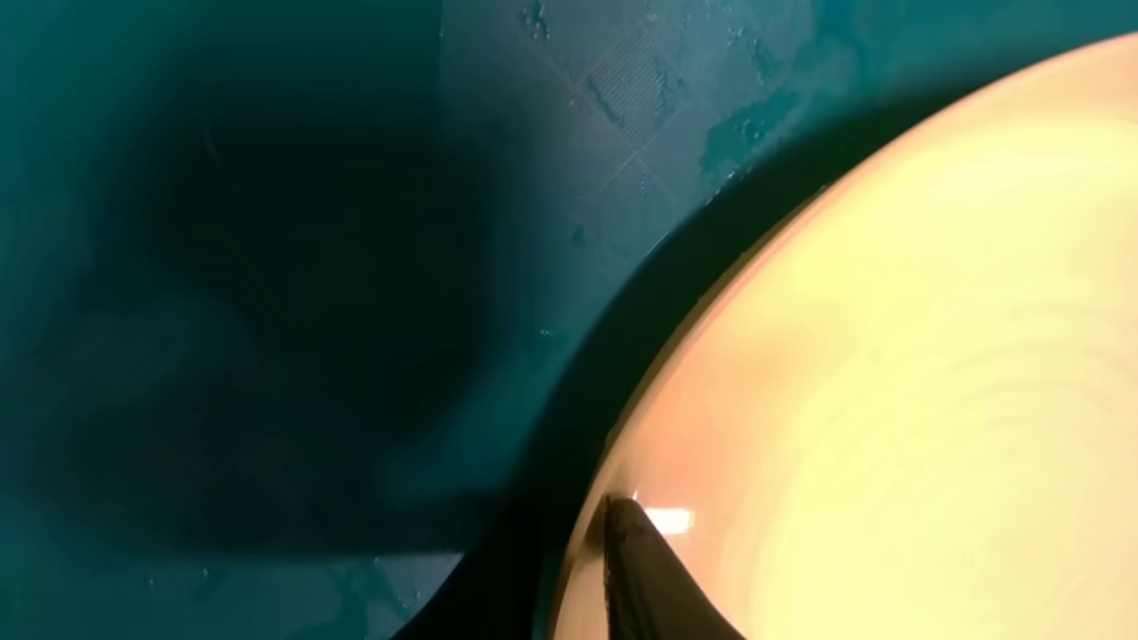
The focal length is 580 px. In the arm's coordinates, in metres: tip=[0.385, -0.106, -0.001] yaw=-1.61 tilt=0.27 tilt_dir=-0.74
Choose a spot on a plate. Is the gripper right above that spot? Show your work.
Plate: at (889, 356)
Spot straight below the gripper: (567, 525)
Offset right in the picture ≈ 0.057 m
Offset up in the picture ≈ 0.026 m
Picture right, in the arm's axes = (cos(yaw), sin(yaw)) = (cos(-1.61), sin(-1.61)) = (-0.039, -0.999)
Picture up, in the arm's axes = (-sin(yaw), cos(yaw)) = (0.999, -0.039)
Move = offset right × picture right + offset up × picture up = 0.057 × (-0.039, -0.999) + 0.026 × (0.999, -0.039) = (0.024, -0.058) m
Goal = tip + move = (0.385, -0.106) + (0.024, -0.058) = (0.409, -0.164) m
Distance to move = √(0.024² + (-0.058)²) = 0.063 m
Lined up (within 0.02 m)? 0.063 ≥ 0.02, so no
